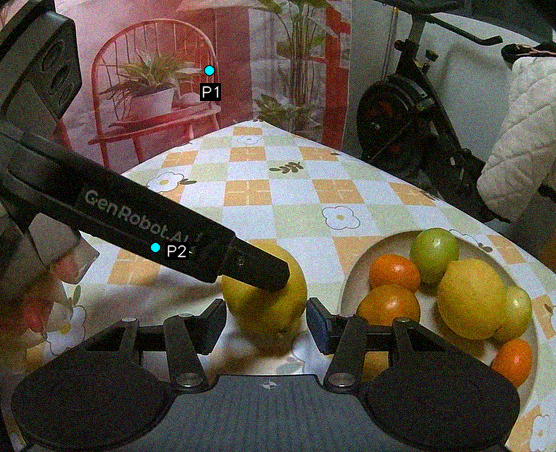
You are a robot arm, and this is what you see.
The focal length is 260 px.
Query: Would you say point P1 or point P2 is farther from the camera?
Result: Point P1
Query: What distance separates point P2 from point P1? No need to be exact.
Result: 33 in
